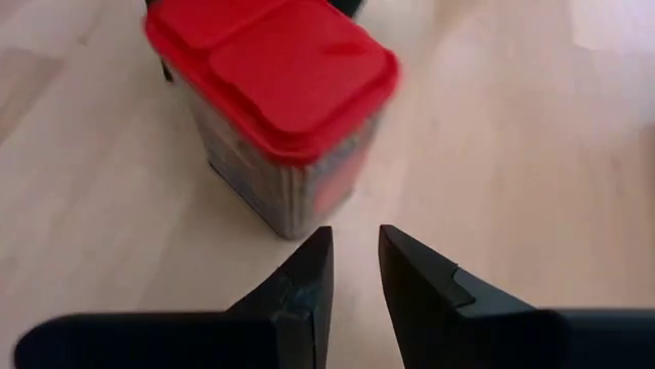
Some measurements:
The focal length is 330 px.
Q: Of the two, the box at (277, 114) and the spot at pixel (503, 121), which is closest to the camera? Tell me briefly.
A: The box at (277, 114) is nearer the lens.
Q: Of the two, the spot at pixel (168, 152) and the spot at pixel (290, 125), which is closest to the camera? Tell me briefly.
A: The spot at pixel (290, 125) is nearer the lens.
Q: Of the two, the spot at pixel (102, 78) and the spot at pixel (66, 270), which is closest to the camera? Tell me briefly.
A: The spot at pixel (66, 270) is nearer the lens.
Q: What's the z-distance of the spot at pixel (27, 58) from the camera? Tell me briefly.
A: I'd estimate 19.1 centimetres.
